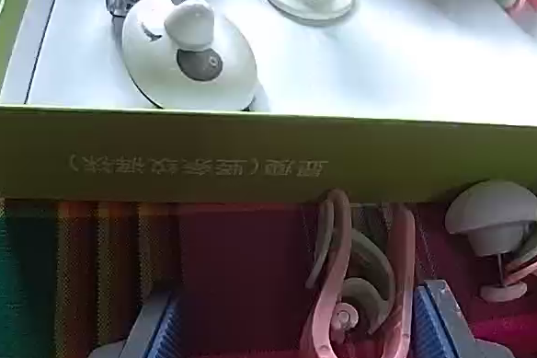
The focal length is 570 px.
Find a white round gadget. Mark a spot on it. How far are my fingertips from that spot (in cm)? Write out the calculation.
Where the fingertips would meet: at (298, 298), depth ~ 13.1 cm
White round gadget: at (188, 59), depth ~ 14.3 cm
Ahead = object depth - fingertip depth = 14.3 - 13.1 = 1.2 cm
Right of the fingertips ~ -2.8 cm
Down from the fingertips ~ -5.8 cm
Total distance = sqrt(ahead**2 + right**2 + down**2) = sqrt(1.2**2 + (-2.8)**2 + (-5.8)**2) = 6.6 cm
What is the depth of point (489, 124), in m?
0.13
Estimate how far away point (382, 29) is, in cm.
19.7
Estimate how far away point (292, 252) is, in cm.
14.1
